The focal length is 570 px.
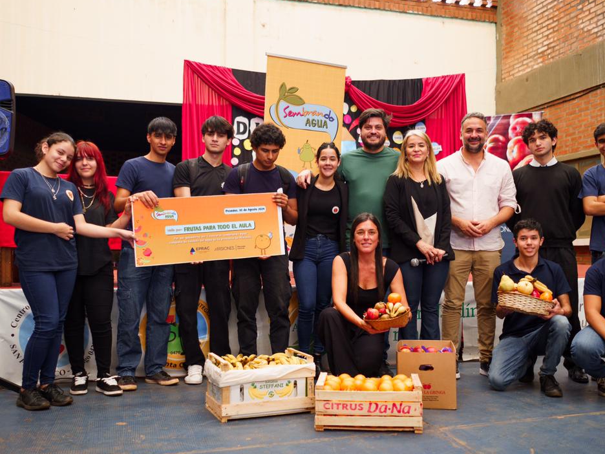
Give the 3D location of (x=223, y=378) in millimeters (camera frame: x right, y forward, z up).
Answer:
(-447, 3227, -862)

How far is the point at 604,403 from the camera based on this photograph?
3.54m

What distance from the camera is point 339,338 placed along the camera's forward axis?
11.8 feet

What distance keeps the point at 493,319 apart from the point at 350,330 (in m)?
1.27

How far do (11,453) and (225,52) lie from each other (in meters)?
7.32

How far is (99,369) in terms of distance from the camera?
4.00 m

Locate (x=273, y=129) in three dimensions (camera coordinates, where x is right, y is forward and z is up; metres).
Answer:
(-0.20, 3.91, 0.67)

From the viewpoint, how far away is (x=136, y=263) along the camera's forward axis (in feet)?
12.6

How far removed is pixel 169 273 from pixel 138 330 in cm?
47

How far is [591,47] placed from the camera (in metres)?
8.18

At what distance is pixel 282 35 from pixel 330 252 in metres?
6.10

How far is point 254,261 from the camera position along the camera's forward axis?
414 centimetres

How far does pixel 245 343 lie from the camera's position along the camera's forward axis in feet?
13.4

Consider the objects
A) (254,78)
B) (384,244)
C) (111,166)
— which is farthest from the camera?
(111,166)

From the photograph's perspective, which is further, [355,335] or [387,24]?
[387,24]

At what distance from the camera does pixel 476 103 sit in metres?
10.1

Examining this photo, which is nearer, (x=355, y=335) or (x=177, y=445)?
(x=177, y=445)

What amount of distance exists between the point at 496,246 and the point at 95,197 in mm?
2949

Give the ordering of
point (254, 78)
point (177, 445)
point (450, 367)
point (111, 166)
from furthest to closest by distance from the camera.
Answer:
point (111, 166), point (254, 78), point (450, 367), point (177, 445)

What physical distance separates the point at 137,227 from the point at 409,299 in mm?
1960

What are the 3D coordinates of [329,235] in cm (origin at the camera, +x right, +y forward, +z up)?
(20, 410, -6)

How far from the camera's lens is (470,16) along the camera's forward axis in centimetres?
1010

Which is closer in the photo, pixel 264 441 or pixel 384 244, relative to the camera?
pixel 264 441
